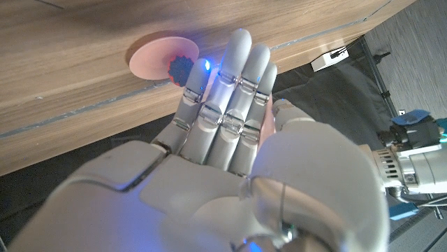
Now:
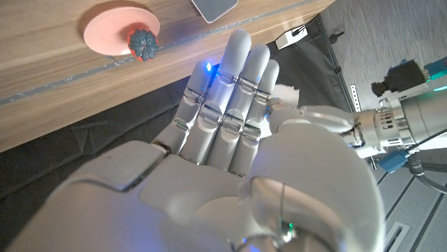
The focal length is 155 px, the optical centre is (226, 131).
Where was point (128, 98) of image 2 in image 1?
[162, 115]
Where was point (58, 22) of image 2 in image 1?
[109, 52]
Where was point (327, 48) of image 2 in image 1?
[371, 70]
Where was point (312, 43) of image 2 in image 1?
[354, 65]
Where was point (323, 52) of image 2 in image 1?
[367, 74]
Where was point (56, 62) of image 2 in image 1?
[104, 86]
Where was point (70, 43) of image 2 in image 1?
[118, 70]
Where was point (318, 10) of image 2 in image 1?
[361, 31]
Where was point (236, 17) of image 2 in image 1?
[274, 41]
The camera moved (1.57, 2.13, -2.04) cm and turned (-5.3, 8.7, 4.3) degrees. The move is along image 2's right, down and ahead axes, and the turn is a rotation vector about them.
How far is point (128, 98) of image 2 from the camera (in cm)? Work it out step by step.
Same point in image 1: (162, 115)
Lens distortion: small
Corrected for the turn = (162, 115) rotated by (5.3, -8.7, -4.3) degrees = (130, 105)
Disparity in y = 105 - 98 = 7 px, too small to triangulate
Depth by eye: about 50.6 cm
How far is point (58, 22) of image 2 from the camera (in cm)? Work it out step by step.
Same point in image 1: (109, 52)
Lens distortion: small, but non-square pixels can throw off triangulation
Depth by eye: about 17.2 cm
